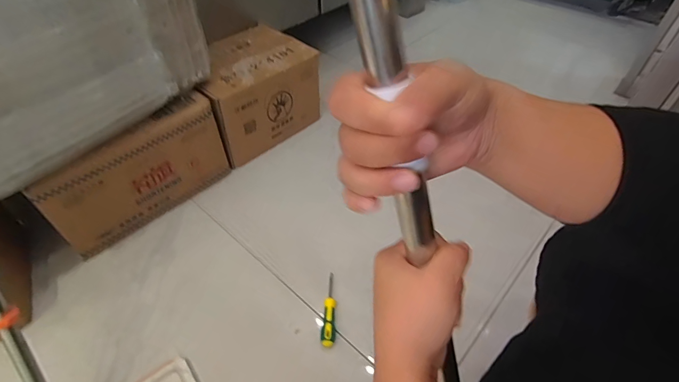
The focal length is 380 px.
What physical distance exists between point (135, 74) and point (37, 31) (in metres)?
0.163

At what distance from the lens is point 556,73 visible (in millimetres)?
1602

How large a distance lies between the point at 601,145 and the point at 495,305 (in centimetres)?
59.0

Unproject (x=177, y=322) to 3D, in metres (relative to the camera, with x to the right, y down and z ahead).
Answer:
(-0.316, 0.256, 0.733)

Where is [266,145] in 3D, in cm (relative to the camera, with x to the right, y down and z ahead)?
(-20.7, -12.7, 106.5)

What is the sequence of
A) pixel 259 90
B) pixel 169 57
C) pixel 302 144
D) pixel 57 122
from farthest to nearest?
pixel 302 144, pixel 259 90, pixel 169 57, pixel 57 122

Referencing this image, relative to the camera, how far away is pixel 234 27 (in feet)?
3.660

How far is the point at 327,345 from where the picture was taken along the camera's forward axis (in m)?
0.711

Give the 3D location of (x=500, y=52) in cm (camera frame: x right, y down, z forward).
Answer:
(69.9, -60.2, 163.9)

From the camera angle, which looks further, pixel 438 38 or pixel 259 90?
pixel 438 38

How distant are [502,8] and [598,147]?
1.719m

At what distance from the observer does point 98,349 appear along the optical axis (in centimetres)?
68.5

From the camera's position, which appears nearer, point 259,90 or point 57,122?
point 57,122

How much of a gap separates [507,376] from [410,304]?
0.250 m

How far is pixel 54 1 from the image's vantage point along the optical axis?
1.814 ft

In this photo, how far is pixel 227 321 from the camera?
2.430 ft

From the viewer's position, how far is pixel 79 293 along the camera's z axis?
30.17 inches

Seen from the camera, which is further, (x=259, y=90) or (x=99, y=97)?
(x=259, y=90)

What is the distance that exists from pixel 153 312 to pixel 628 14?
2190 mm

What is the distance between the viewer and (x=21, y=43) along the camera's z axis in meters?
0.546

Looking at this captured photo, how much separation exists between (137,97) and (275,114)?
0.363m

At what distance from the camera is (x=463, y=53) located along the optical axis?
165.4 cm

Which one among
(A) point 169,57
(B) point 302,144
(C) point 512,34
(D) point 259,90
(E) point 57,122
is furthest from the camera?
(C) point 512,34
